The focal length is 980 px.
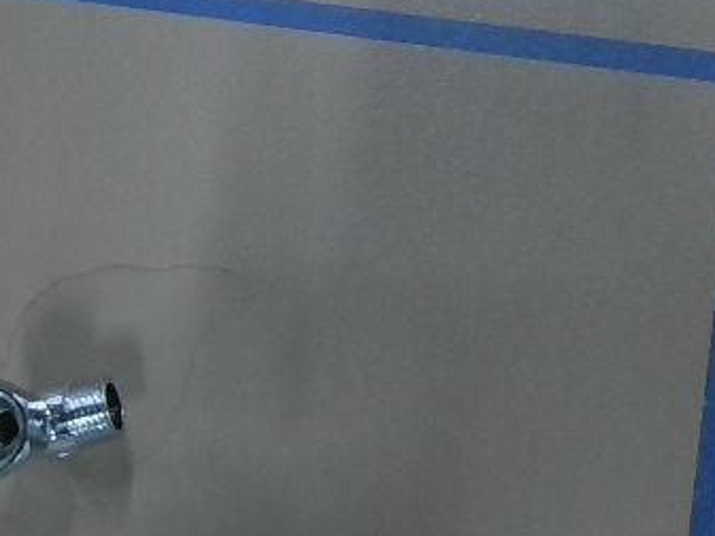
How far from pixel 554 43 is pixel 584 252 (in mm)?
70

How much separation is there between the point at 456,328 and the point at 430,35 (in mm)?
99

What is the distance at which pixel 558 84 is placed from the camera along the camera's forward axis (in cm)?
32.4

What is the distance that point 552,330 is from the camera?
1.033 feet

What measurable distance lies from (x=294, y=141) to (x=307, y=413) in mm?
90

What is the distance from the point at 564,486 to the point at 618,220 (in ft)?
0.285

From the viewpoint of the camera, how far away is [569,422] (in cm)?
31.1

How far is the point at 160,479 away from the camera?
0.317m

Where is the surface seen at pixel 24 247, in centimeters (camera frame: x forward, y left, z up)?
(32.9, 11.1, 0.7)

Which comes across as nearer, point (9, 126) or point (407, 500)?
point (407, 500)

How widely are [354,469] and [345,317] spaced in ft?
0.159

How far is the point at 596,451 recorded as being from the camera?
309 millimetres

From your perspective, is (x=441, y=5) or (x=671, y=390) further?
(x=441, y=5)

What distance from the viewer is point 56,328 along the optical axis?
325 millimetres

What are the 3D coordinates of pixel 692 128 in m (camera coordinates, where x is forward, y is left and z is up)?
(0.320, -0.109, 0.046)

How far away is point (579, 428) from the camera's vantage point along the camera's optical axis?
31.1 centimetres

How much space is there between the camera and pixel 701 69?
321 mm

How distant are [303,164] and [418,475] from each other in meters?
0.108

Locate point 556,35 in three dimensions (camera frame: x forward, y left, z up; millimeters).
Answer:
(326, -66, 78)

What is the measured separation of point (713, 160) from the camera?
31.8cm

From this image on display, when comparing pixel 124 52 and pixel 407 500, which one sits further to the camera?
pixel 124 52
